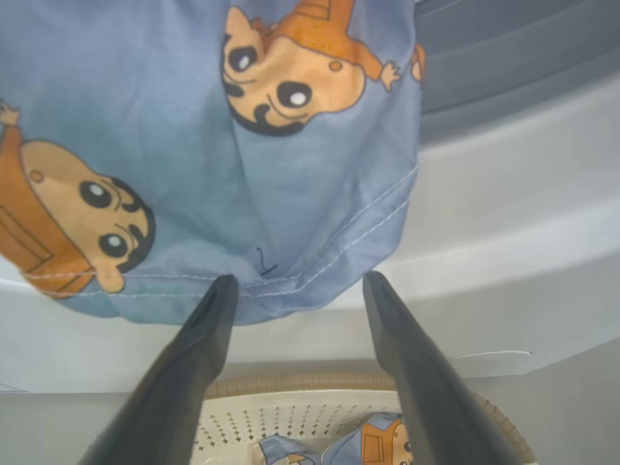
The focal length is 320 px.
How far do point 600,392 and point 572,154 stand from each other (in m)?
0.430

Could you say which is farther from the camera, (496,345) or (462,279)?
(496,345)

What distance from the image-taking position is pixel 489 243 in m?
0.140

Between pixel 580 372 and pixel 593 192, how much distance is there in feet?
1.303

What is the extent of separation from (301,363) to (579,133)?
197 mm

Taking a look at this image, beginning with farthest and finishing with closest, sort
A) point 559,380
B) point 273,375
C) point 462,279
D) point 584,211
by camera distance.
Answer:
point 559,380, point 273,375, point 462,279, point 584,211

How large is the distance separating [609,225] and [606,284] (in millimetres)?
54

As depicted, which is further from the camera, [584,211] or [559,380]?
[559,380]

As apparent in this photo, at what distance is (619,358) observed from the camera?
39.7 cm

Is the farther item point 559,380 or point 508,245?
point 559,380

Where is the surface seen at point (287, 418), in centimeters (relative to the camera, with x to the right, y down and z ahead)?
(-1.8, 15.0, 25.9)

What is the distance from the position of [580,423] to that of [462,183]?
1.350 feet

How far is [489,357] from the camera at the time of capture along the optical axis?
0.262 m

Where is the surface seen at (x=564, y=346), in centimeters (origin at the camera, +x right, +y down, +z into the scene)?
(20.1, 9.0, 24.8)

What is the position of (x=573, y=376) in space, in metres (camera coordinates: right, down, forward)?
(0.318, 0.175, 0.378)

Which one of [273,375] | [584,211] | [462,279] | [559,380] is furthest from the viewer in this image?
[559,380]

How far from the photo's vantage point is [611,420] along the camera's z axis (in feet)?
1.152

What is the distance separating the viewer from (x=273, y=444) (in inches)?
11.44

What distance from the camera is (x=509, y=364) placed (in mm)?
284

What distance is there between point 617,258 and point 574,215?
0.039 metres

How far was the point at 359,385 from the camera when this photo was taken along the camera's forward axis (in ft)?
0.766

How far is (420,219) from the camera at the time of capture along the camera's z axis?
130 millimetres

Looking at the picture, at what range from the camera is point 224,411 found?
23.2cm
